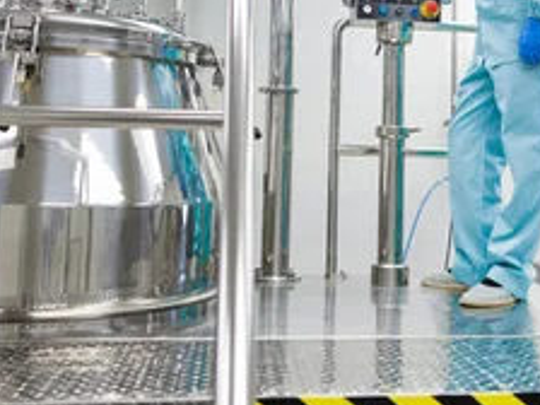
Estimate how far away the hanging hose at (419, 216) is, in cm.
340.2
